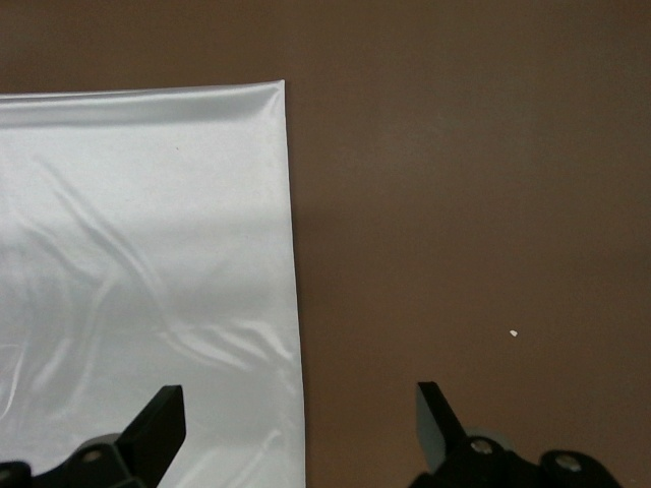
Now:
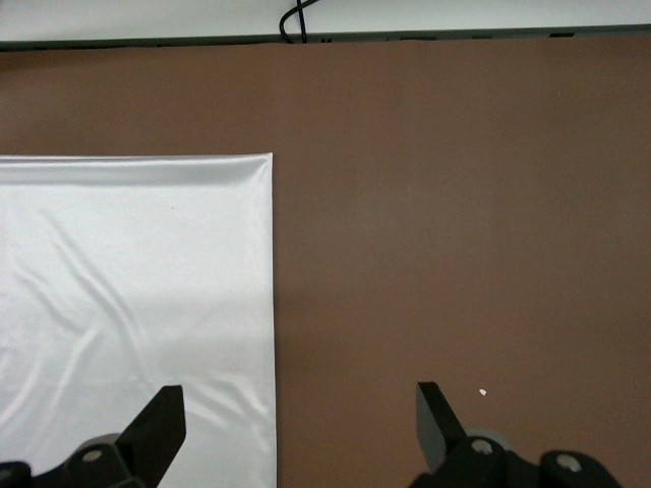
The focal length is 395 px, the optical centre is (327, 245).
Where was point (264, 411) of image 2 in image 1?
[289, 356]
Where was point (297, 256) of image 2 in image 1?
[317, 197]
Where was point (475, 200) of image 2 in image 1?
[515, 128]
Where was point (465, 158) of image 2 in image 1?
[505, 78]
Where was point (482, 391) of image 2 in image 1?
[513, 333]
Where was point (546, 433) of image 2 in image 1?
[576, 372]
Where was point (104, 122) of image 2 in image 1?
[90, 51]
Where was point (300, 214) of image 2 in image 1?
[318, 150]
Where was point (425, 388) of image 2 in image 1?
on the gripper
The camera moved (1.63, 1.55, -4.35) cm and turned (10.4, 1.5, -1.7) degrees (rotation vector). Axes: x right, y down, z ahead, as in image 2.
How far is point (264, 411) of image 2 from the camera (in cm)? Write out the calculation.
In image 1: (289, 356)
Lens distortion: small
Corrected for the turn = (289, 356) rotated by (-10.4, -1.5, 1.7) degrees = (271, 437)
Disparity in y = 437 − 411 = 26 px
Pixels from centre = 437 − 245 = 192 px
Depth = (focal length × move down − pixels from centre × move ahead) ÷ disparity = (395 × 1.55 − 192 × (-4.35)) ÷ 26 = (612.25 − (-835.2)) ÷ 26 = 1447.45 ÷ 26 = 55.7 cm
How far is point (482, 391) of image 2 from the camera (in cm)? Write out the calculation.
In image 1: (513, 333)
Lens distortion: small
Corrected for the turn = (513, 333) rotated by (-10.4, -1.5, 1.7) degrees = (507, 416)
Disparity in x = 507 − 482 = 25 px
Pixels from centre = 507 − 327 = 180 px
Depth = (focal length × move right − pixels from centre × move ahead) ÷ disparity = (395 × 1.63 − 180 × (-4.35)) ÷ 25 = (643.85 − (-783)) ÷ 25 = 1426.85 ÷ 25 = 57.1 cm
